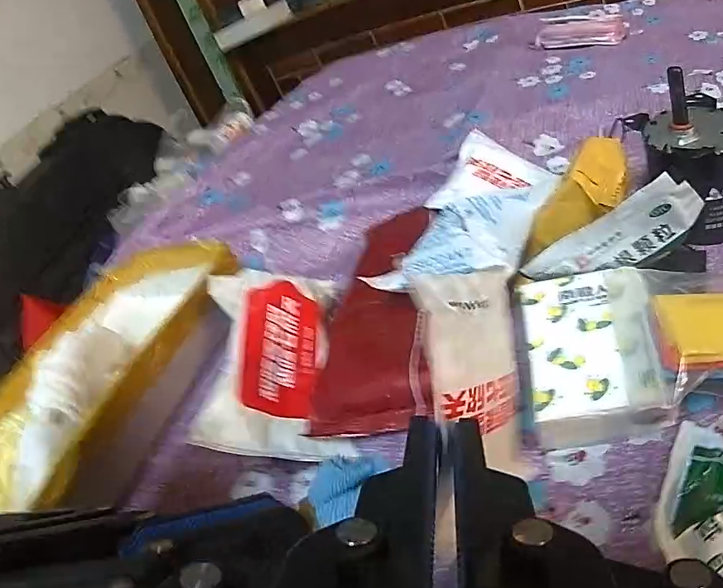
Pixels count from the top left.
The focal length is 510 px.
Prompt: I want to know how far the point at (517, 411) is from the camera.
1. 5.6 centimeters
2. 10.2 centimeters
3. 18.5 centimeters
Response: 3

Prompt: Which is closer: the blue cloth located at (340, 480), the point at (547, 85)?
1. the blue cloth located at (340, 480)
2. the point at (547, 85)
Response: 1

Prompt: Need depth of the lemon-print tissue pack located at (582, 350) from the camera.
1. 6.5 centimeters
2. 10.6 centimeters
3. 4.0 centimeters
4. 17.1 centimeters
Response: 4

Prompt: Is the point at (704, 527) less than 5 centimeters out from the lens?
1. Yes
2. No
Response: 2

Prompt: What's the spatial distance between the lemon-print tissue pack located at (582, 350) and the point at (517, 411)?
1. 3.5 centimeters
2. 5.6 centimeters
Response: 1

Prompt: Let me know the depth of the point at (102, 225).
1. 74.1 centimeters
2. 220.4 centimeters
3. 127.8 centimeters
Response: 3

